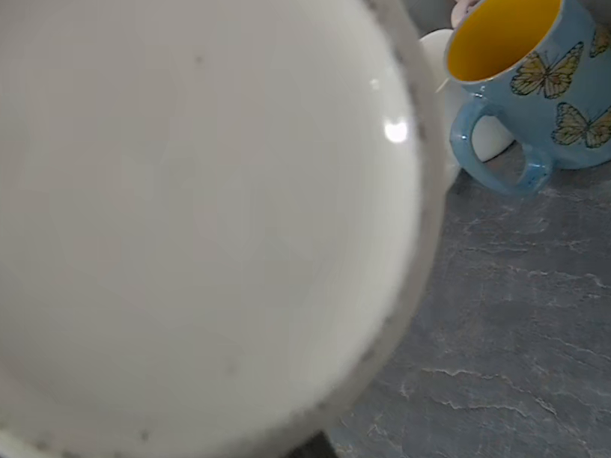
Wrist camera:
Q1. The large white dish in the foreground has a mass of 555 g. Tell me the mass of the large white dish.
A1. The large white dish has a mass of 555 g.

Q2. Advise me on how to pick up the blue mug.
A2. Grip it gently by the handle.

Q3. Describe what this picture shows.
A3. A large, blurry white dish with a speckled rim fills the left side, with a light blue butterfly mug and some white crockery beyond it on a dark grey stone-look surface.

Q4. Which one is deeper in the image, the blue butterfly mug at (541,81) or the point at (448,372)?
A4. the point at (448,372)

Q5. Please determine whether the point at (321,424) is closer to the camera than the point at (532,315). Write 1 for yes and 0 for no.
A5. 1

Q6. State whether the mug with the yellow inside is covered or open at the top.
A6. Open at the top.

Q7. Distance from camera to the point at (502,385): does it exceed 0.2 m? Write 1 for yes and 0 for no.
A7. 1

